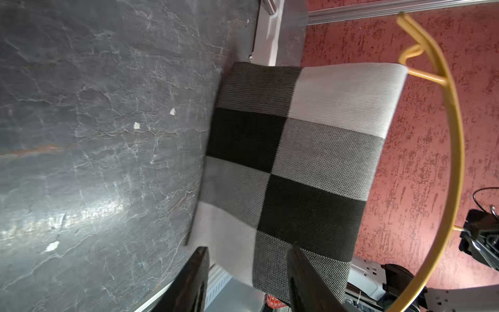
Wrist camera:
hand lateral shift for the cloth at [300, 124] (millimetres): right 68
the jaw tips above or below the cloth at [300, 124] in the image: below
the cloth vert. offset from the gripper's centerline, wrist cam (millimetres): up 19
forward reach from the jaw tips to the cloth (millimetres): 156
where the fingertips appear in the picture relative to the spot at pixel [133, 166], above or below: below
